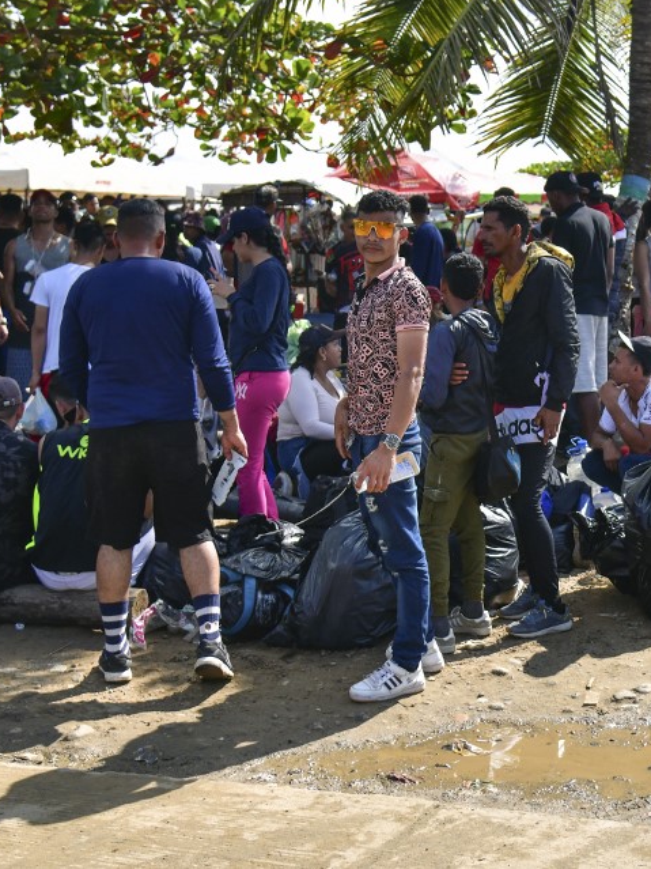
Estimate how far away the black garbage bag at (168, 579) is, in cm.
651.6
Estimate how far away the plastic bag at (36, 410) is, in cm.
849.2
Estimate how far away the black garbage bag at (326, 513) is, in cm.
675.0
